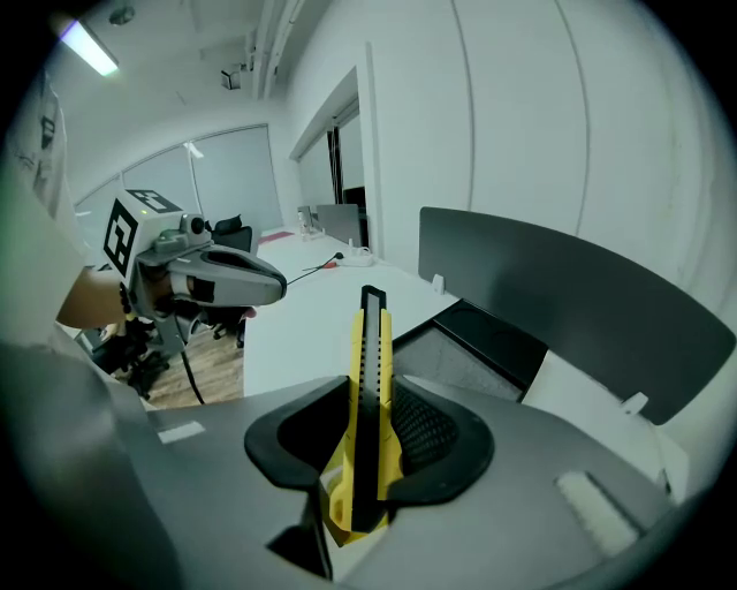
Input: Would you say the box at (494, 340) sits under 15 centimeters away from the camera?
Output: No
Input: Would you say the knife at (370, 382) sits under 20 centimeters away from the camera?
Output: Yes
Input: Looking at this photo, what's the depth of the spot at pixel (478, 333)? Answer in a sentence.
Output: The camera is separated from the spot at pixel (478, 333) by 27.7 centimeters.
